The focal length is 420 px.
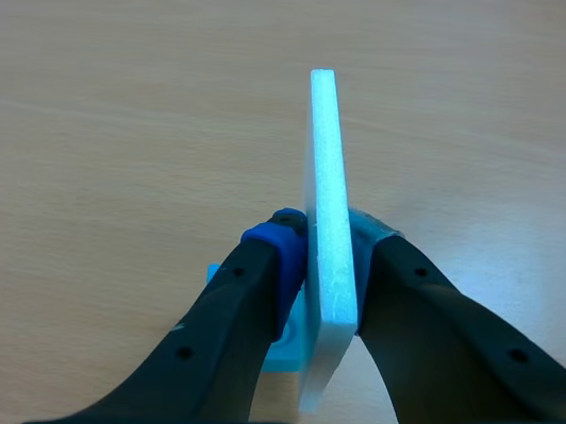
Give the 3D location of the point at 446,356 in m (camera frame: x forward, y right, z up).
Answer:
(0.073, 0.029, -0.025)

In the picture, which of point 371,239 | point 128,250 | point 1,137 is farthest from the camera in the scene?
point 1,137

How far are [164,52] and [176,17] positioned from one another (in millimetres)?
38

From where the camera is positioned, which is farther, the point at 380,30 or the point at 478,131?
the point at 380,30

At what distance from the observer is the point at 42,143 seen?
0.205 meters

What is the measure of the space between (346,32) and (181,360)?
0.851ft

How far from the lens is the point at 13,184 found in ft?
0.628

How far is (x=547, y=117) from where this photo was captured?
0.240 meters

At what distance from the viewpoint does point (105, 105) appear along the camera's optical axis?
8.77 inches

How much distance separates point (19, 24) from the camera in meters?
0.258

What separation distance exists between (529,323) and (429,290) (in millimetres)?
117

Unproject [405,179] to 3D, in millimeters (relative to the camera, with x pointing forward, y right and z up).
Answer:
(207, 61, 16)

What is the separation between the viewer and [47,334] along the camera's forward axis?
0.154 m

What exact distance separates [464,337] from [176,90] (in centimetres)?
20.7

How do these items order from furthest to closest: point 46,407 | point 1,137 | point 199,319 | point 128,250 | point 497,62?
point 497,62, point 1,137, point 128,250, point 46,407, point 199,319

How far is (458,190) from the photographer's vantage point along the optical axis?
204 mm

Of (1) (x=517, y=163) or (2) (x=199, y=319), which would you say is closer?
(2) (x=199, y=319)

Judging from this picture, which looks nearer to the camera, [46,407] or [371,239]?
[371,239]

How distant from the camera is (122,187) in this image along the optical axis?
7.64 inches

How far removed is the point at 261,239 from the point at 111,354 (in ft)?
0.283

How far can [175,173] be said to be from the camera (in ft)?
0.657

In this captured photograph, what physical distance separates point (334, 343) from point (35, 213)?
0.155 m

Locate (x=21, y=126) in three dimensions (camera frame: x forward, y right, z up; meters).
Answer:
(0.211, -0.133, 0.043)
